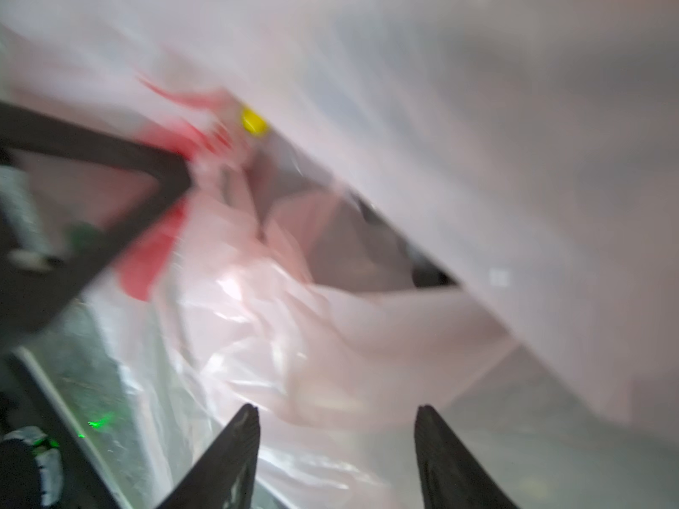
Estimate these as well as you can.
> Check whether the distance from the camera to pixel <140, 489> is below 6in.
No
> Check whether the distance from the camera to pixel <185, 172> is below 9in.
Yes
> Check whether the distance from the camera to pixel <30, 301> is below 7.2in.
Yes
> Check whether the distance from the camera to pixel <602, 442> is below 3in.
No
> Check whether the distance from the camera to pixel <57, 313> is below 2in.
No
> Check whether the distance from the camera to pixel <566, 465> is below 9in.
Yes
